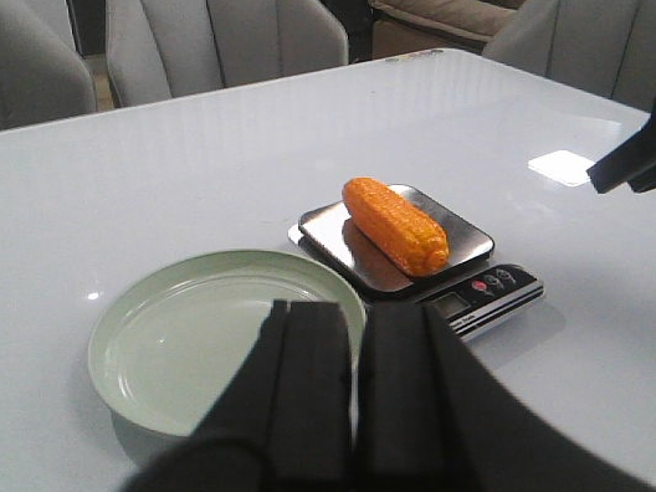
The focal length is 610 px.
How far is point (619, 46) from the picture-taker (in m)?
1.09

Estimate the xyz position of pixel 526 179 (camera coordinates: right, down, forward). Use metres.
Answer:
(0.236, -0.079, 0.714)

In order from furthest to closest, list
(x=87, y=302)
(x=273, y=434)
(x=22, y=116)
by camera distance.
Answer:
1. (x=22, y=116)
2. (x=87, y=302)
3. (x=273, y=434)

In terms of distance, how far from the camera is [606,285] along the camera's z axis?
543mm

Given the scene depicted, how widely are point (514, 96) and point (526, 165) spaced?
0.26 meters

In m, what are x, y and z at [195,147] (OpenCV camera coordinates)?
(-0.170, -0.128, 0.788)

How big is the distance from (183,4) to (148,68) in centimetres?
16.3

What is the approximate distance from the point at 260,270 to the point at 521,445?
1.546 feet

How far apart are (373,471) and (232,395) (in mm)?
22

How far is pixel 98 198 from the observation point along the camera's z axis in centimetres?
67.4

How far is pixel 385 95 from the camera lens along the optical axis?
0.95 metres

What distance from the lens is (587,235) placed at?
611mm

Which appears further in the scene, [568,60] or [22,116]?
[568,60]

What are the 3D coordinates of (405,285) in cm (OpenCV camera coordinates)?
(6.1, 3.1, 48.1)

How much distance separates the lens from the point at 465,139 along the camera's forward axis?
0.81 m

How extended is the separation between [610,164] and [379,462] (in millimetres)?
398

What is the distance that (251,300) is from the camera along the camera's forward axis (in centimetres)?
51.1

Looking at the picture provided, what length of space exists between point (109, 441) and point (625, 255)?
1.555ft

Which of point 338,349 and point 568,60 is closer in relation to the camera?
point 338,349

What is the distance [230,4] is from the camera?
4.053 feet

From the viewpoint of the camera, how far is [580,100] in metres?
0.94

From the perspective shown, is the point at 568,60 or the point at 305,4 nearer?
the point at 568,60

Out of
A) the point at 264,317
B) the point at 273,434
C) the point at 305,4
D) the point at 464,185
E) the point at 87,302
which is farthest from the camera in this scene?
the point at 305,4
